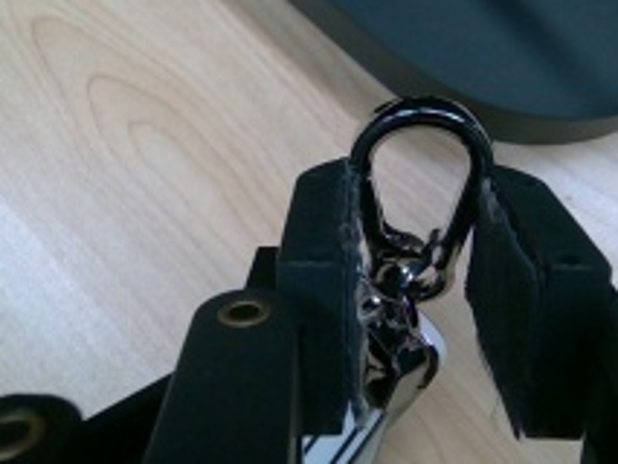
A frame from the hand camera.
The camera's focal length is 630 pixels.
> What depth would a depth sensor at the camera report for the keychain at 419,172?
20.3 centimeters
> If you measured straight from the surface at 201,30 to the keychain at 419,172 with a ruler, what would you get?
8.8 centimeters
> Measure the surface at 538,44 to the surface at 50,155, straight line.
16.6 centimeters
